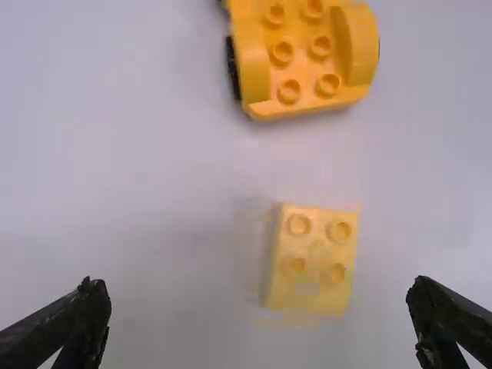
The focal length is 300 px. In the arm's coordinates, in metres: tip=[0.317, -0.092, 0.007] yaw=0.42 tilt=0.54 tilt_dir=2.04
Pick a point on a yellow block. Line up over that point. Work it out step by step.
Yellow block: pixel (311, 257)
Spot straight below the gripper: (256, 269)
Error right in the picture ≈ 0.022 m
Error up in the picture ≈ 0.009 m
Picture right, in the arm's axes = (cos(yaw), sin(yaw)) = (cos(0.42), sin(0.42)) = (0.913, 0.408)
Picture up, in the arm's axes = (-sin(yaw), cos(yaw)) = (-0.408, 0.913)
Move = error right * picture right + error up * picture up = 0.022 * (0.913, 0.408) + 0.009 * (-0.408, 0.913) = (0.016, 0.017) m
New position = tip + move = (0.317, -0.092) + (0.016, 0.017) = (0.333, -0.075) m
Length of the move = sqrt(0.016^2 + 0.017^2) = 0.023 m
Lined up before moving (within 0.02 m)? 0.023 >= 0.02, so no
